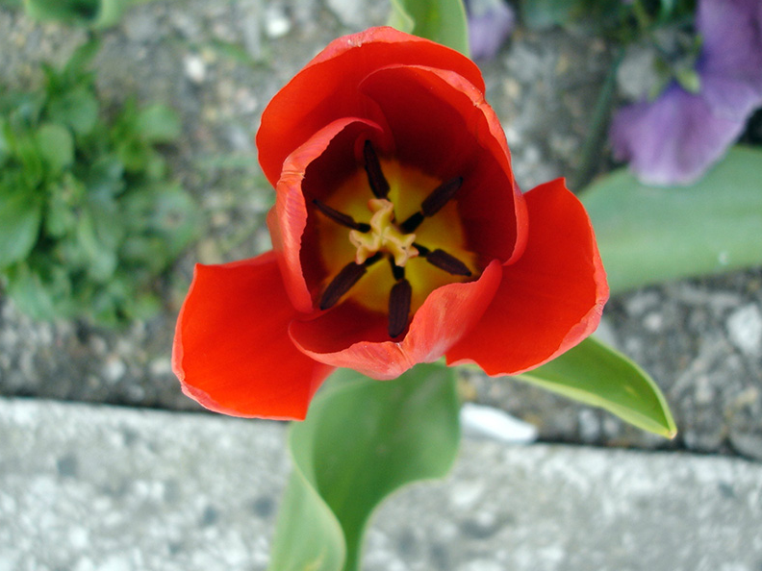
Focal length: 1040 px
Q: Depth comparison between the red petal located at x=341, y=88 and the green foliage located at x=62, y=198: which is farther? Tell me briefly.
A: The green foliage is the farther one.
